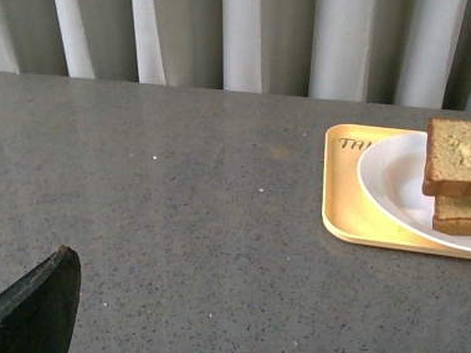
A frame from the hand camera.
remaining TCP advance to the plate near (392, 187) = 35.7 centimeters
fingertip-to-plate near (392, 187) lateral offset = 16.0 centimeters to the right
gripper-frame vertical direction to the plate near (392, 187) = down
